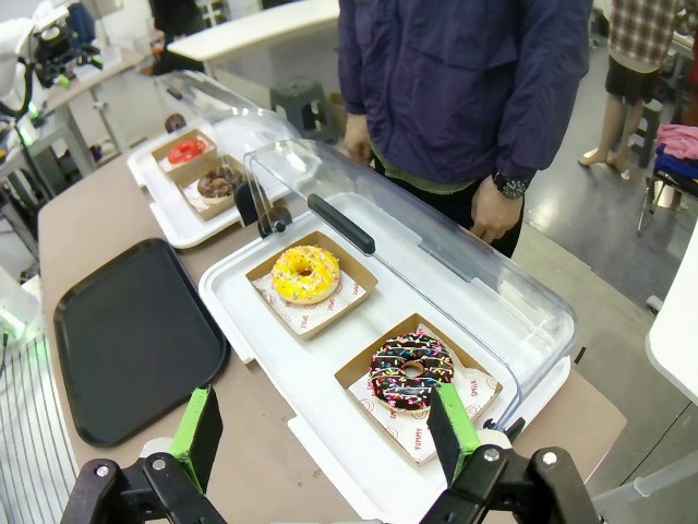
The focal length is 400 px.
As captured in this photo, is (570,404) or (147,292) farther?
(147,292)

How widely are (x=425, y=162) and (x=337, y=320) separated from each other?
1.041 feet

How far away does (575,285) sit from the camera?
151.9 centimetres

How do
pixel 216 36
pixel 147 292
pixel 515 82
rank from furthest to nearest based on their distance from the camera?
pixel 216 36 > pixel 147 292 > pixel 515 82

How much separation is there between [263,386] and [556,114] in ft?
1.723

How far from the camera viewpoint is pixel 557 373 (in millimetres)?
406

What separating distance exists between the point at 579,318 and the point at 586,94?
244.2 cm

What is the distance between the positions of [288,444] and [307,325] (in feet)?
0.520

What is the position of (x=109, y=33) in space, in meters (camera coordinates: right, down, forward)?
(-2.546, -2.506, 3.096)

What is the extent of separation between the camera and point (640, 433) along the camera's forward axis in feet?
3.446

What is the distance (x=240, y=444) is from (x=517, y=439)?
12.47 inches

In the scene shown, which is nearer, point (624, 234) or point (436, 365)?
point (436, 365)

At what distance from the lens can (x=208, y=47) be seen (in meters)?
1.584

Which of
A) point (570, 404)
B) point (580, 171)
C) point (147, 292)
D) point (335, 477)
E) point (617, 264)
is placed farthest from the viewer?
point (580, 171)

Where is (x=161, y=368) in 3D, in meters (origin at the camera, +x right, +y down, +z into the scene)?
(-0.262, 0.138, 0.498)

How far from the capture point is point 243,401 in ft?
1.496

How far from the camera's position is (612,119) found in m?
1.844

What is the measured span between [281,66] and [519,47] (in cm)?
268.0

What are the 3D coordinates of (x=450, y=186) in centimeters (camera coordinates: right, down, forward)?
(18.5, -15.3, 69.6)

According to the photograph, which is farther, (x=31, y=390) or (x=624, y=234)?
(x=624, y=234)

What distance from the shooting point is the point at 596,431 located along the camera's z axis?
37.4 centimetres

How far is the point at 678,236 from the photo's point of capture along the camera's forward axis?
63.27 inches

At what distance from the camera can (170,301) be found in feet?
1.890
